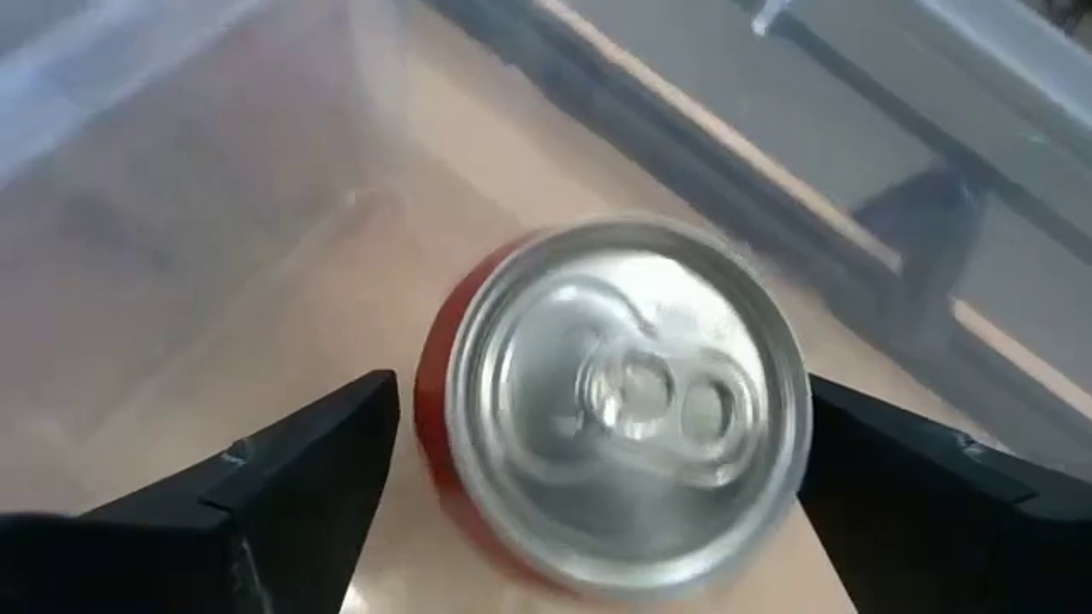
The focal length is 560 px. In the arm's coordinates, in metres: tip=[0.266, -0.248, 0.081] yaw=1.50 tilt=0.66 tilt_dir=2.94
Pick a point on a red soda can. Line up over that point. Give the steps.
Red soda can: at (623, 401)
Going straight down, the gripper lands at: (595, 400)
Error right in the image ≈ -0.003 m
Error up in the image ≈ -0.004 m
Image right, in the arm's axes = (cos(yaw), sin(yaw)) = (cos(1.50), sin(1.50)) = (0.071, 0.997)
Image up, in the arm's axes = (-sin(yaw), cos(yaw)) = (-0.997, 0.071)
Move = error right × image right + error up × image up = -0.003 × (0.071, 0.997) + (-0.004) × (-0.997, 0.071) = (0.004, -0.003) m
New position = tip + move = (0.266, -0.248) + (0.004, -0.003) = (0.270, -0.251) m
Distance to move = √(0.004² + (-0.003)²) = 0.005 m
Already lined up (within 0.02 m)? 0.005 < 0.02, so yes
